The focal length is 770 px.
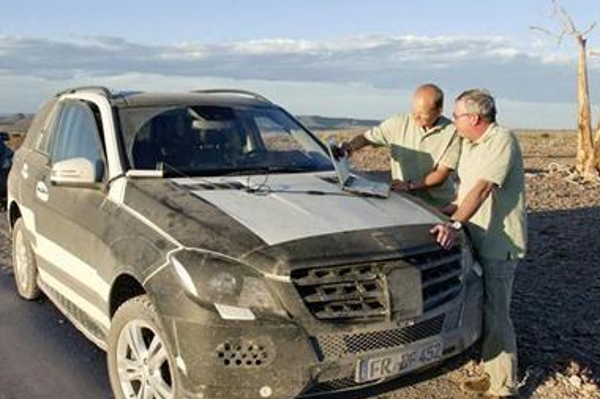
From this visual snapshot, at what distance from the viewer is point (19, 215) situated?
698 cm

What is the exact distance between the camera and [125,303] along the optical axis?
4232mm

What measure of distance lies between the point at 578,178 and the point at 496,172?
1468 cm

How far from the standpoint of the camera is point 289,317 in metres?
3.74

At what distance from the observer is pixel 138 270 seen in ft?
13.6

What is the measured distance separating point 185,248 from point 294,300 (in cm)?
64

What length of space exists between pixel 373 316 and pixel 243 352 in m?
0.69

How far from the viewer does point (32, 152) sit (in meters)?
6.76

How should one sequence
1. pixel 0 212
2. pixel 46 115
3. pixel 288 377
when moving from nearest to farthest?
pixel 288 377 < pixel 46 115 < pixel 0 212

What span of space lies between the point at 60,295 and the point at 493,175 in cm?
321

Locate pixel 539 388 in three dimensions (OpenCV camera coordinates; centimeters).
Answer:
(157, 124, 503)

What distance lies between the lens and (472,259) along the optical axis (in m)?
4.64

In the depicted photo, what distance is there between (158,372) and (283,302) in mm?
883

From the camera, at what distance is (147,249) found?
415cm

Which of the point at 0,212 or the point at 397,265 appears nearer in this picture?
the point at 397,265

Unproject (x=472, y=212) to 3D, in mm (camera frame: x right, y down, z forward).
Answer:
(1019, 75, 4537)

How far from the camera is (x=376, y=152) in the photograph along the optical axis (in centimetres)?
3091

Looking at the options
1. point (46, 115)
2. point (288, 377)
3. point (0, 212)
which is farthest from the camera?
point (0, 212)

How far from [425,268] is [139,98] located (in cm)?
264

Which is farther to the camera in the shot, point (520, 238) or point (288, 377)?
point (520, 238)

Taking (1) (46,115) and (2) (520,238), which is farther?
(1) (46,115)

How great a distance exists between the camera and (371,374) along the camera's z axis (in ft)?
12.7

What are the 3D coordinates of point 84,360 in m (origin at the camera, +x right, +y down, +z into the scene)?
(-1.55, 1.16, 5.46)
